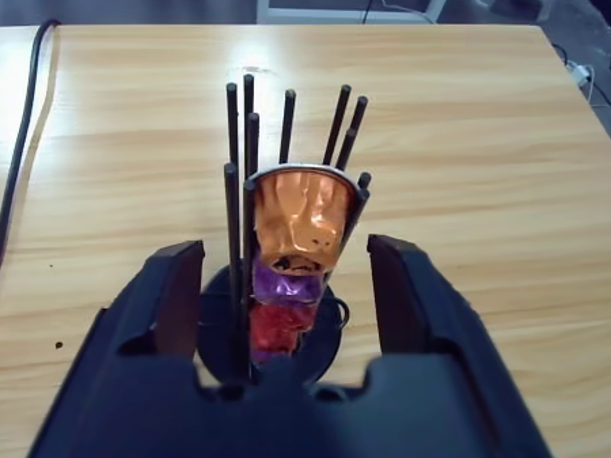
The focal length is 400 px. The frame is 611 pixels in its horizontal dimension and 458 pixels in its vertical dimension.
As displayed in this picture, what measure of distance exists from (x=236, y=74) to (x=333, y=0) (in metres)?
1.639

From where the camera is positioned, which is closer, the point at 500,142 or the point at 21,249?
the point at 21,249

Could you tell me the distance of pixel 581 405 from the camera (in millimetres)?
303

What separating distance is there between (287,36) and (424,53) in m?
0.158

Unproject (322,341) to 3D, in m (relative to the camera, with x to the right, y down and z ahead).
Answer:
(0.012, 0.081, 0.287)

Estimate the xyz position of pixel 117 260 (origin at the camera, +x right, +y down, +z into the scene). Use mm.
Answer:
(-147, 24, 306)

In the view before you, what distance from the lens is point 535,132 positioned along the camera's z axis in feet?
1.475

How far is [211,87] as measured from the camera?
0.415 m

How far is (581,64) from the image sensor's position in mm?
1846

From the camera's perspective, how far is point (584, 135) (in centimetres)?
45.8

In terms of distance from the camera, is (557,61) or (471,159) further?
(557,61)

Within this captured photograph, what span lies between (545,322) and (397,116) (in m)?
0.237

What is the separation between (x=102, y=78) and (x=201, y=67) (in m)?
0.098

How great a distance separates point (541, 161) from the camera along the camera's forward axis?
42.8 cm

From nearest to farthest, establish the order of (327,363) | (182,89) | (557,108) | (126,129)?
(327,363), (126,129), (182,89), (557,108)

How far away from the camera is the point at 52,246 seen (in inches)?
11.93

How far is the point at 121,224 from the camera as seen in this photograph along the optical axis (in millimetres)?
322
